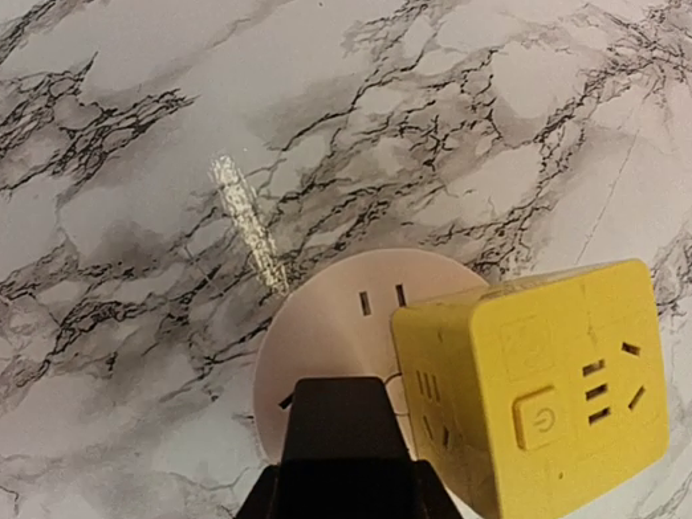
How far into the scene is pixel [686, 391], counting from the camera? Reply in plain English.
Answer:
I'd say 20.0 centimetres.
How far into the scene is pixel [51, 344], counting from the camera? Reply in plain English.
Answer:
I'd say 15.4 centimetres.
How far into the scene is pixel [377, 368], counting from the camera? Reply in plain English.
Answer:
I'd say 14.4 centimetres.
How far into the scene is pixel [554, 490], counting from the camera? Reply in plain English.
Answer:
I'd say 8.9 centimetres.
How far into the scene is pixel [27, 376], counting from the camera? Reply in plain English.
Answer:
I'd say 15.0 centimetres.
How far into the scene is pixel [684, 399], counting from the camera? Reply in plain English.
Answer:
I'd say 19.9 centimetres.
